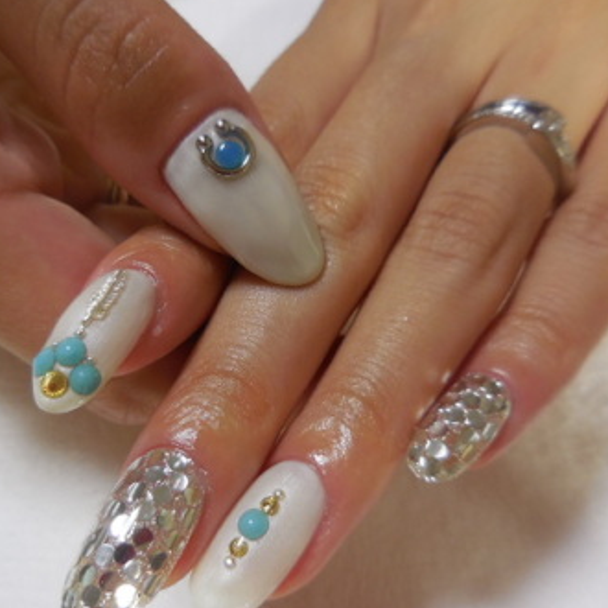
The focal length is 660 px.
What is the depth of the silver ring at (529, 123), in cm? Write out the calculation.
Endpoints: (459, 120), (575, 182)
Physical size ≈ 2.0 cm
Size in the image = sqrt((575 - 459)^2 + (182 - 120)^2) = 132 px
Distance from the camera = focal length * physical size / size in the image = 660 * 2.0 / 132 = 10.0 cm
